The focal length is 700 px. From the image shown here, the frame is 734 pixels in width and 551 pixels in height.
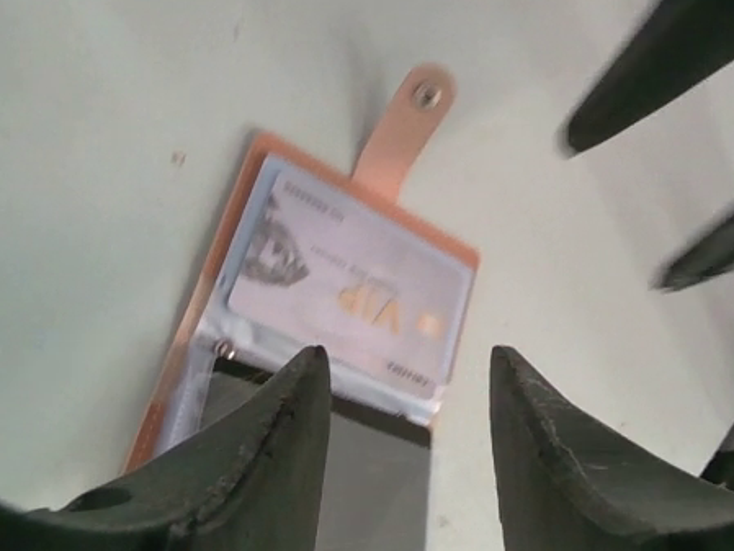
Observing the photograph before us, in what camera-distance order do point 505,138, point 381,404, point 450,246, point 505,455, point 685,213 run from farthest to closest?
point 685,213 → point 505,138 → point 450,246 → point 381,404 → point 505,455

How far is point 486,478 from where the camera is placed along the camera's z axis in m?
0.28

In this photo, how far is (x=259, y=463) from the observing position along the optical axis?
8.7cm

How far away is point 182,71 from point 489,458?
0.611 feet

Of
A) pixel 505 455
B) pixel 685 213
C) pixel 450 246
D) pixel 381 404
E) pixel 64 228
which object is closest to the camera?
pixel 505 455

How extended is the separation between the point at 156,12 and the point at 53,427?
14.0cm

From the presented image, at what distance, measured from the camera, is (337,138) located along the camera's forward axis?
10.82 inches

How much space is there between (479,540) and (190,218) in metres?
0.16

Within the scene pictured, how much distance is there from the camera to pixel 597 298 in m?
0.34

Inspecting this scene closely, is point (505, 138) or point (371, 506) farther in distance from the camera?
point (505, 138)

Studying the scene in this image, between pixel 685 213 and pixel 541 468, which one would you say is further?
pixel 685 213

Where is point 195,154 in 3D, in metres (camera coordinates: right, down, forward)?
(-0.057, -0.041, 0.240)

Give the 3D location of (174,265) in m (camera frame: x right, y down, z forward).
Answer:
(-0.061, -0.003, 0.228)

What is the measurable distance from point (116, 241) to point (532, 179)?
196 mm

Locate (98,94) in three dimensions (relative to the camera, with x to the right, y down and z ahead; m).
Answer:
(-0.084, -0.057, 0.227)

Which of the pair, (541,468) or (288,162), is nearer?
(541,468)

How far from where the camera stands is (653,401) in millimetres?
347

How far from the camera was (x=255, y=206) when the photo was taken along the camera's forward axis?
0.782ft

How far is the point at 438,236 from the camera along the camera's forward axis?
28.3cm

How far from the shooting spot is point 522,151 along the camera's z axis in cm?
33.4

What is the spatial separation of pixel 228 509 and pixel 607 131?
0.562 ft

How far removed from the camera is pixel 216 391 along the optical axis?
0.21 metres

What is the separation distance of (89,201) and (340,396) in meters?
0.10
